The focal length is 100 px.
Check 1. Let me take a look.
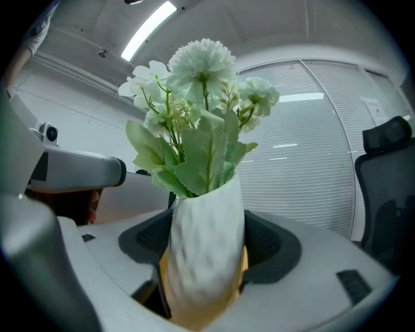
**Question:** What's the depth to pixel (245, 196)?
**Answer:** 70.2 cm

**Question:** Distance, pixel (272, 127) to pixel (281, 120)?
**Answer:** 9.8 cm

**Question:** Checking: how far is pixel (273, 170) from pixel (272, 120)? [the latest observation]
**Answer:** 40.7 cm

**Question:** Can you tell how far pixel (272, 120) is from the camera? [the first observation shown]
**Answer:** 68.4 cm

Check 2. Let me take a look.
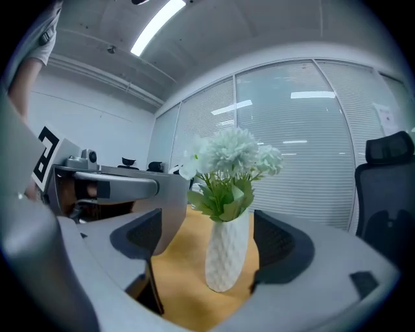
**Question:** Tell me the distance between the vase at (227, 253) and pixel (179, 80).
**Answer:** 300.5 cm

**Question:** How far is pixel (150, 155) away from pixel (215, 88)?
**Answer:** 191.4 cm

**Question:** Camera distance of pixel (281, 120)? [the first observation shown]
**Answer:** 64.6 cm

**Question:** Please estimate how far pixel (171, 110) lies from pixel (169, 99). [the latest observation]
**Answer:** 43.6 cm

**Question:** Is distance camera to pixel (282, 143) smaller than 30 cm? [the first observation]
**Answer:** nope

